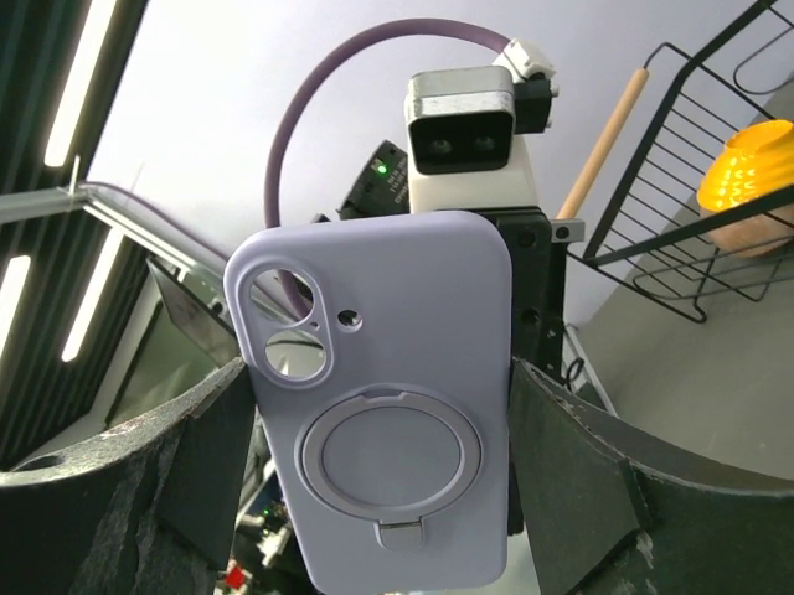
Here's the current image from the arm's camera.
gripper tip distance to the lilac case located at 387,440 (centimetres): 2.2
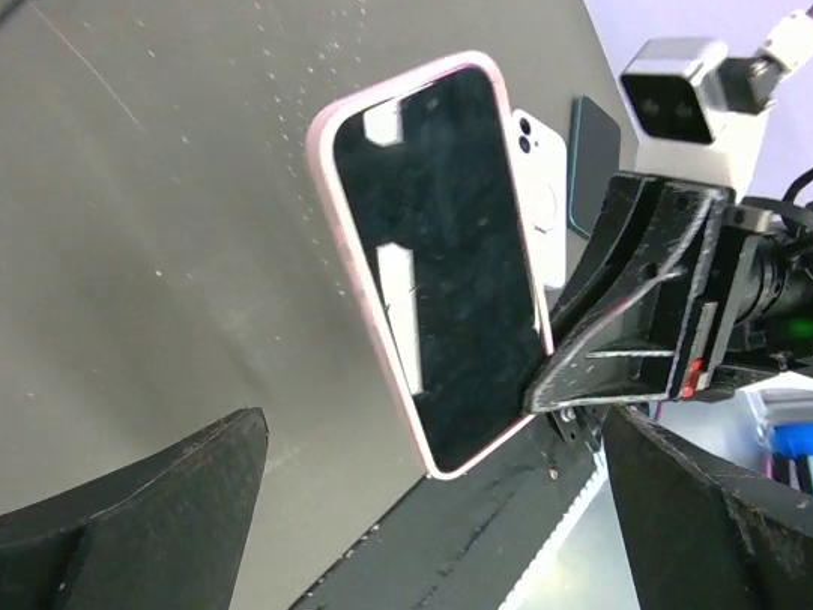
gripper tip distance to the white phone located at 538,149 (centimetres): 42.8
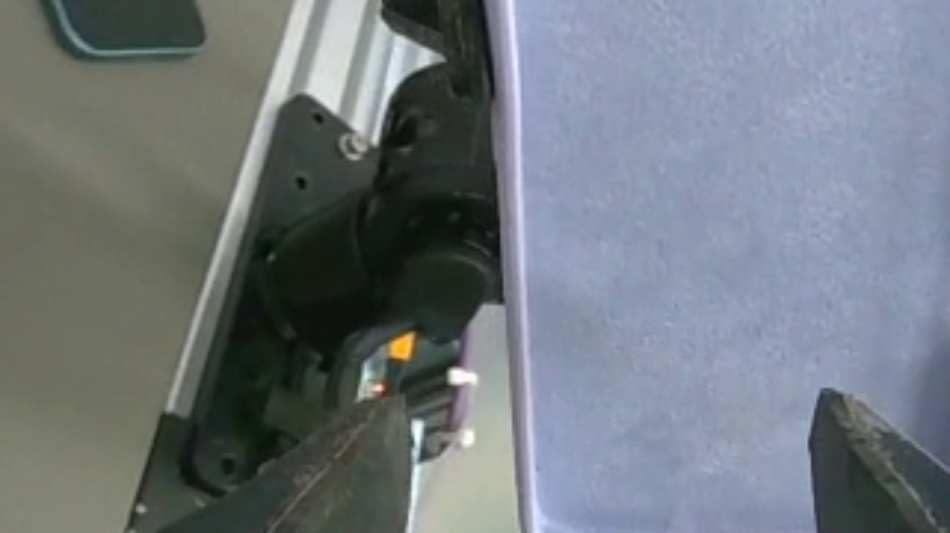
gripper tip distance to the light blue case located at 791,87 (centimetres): 4.9
